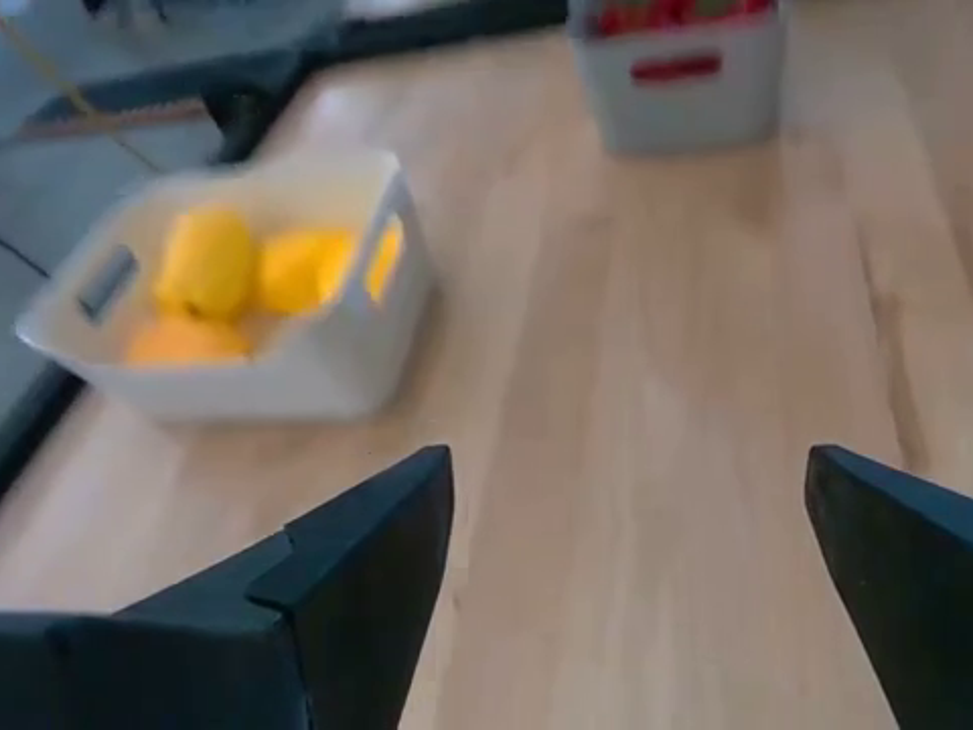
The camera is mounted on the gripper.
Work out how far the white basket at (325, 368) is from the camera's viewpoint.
approx. 32.5 centimetres
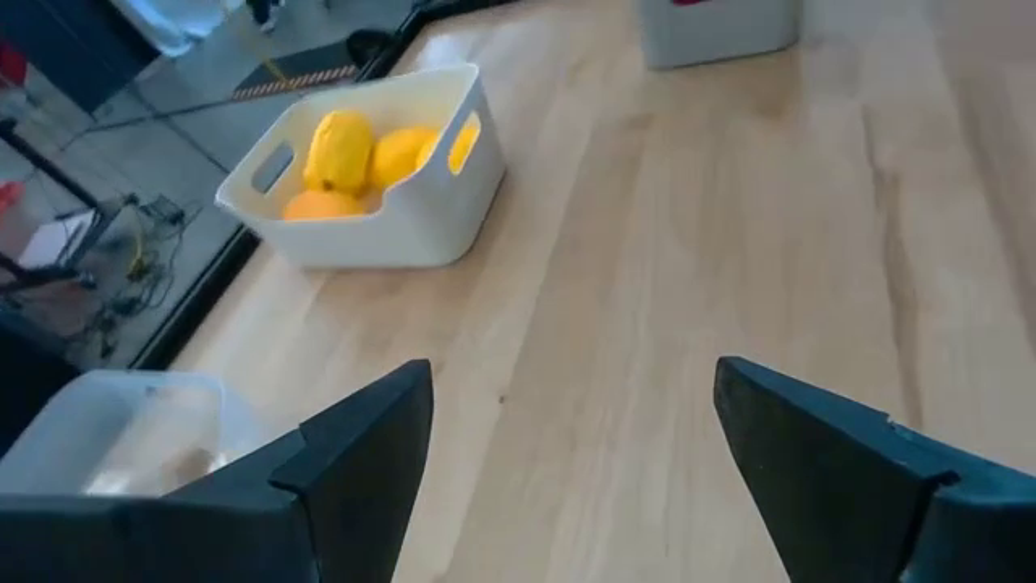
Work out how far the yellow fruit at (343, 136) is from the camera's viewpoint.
approx. 40.4 centimetres
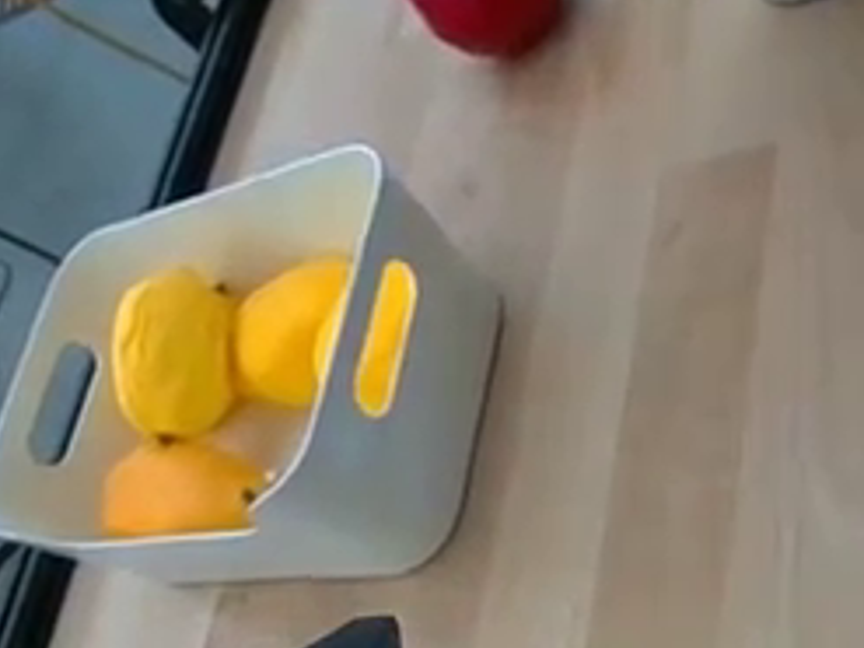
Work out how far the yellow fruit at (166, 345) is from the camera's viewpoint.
approx. 43.4 centimetres
